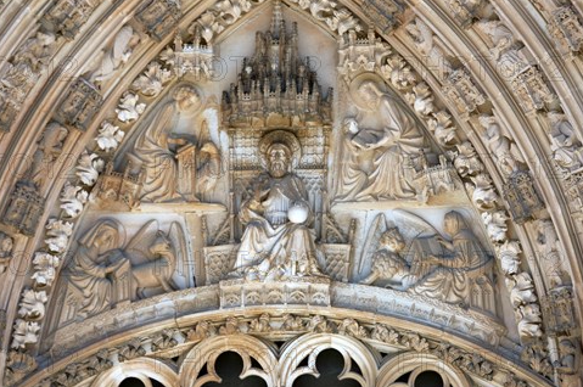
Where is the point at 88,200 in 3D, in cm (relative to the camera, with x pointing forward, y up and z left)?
(1171, -5, 149)

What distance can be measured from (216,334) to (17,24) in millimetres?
2624

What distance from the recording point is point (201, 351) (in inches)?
458

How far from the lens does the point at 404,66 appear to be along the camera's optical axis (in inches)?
463

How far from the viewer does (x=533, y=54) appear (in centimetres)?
1100

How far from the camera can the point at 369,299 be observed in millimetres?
11598

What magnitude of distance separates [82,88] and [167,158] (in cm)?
84

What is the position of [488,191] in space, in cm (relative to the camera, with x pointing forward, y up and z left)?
(1149, 1, -141)

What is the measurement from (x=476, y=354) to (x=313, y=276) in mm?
1290

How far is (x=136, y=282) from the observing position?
38.6ft

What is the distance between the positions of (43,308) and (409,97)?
10.1 ft

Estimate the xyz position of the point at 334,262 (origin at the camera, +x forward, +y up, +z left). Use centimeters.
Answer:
(1173, -50, -31)

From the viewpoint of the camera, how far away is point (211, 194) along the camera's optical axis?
1188 cm

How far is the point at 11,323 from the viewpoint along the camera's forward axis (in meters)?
11.4

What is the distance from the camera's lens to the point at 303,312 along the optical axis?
1155 cm

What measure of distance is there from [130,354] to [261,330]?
0.95 meters

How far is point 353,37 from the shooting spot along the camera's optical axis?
1176 centimetres

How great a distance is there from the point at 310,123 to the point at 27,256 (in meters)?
2.28
